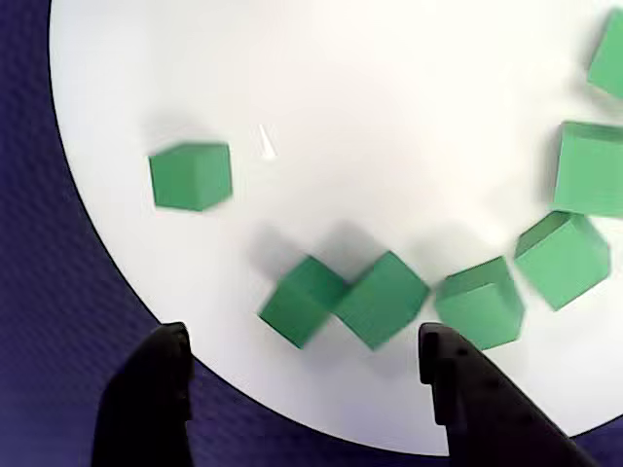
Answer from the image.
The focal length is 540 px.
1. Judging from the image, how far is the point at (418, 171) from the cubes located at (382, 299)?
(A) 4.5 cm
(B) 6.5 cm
(A)
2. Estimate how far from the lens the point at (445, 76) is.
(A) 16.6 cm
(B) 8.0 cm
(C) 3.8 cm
(A)
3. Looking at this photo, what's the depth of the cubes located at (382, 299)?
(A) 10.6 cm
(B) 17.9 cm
(B)
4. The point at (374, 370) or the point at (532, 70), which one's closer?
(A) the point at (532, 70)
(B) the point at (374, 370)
(A)
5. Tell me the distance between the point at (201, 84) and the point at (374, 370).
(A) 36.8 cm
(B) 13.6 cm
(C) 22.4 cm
(B)
